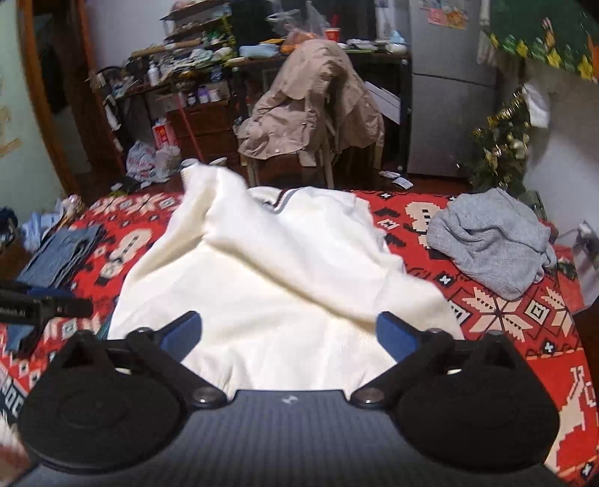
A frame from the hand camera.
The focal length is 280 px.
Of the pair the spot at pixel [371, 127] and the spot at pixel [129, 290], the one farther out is the spot at pixel [371, 127].
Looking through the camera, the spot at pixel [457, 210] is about 13.3 inches away.
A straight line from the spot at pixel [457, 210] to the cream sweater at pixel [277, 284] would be 10.4 inches long.
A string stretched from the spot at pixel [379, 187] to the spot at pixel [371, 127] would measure 17.2 inches.
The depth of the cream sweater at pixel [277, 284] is 12.5 inches.
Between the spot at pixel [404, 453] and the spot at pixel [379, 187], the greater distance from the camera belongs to the spot at pixel [379, 187].
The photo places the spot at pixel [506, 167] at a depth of 39.9 inches.
